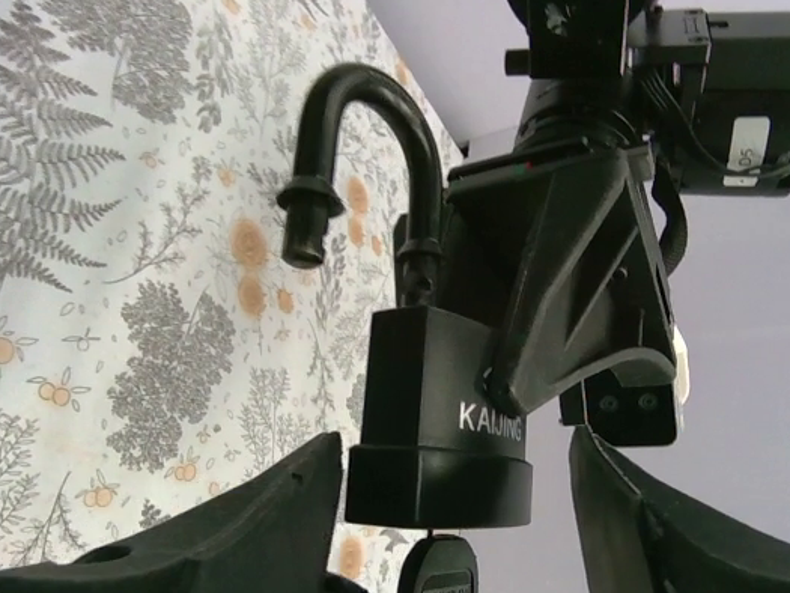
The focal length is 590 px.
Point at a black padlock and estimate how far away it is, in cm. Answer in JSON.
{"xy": [438, 462], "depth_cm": 12.7}
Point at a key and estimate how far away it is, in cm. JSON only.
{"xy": [438, 575], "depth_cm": 13.5}
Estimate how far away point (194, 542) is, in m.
0.079
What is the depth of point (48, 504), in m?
0.302
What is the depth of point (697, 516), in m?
0.091
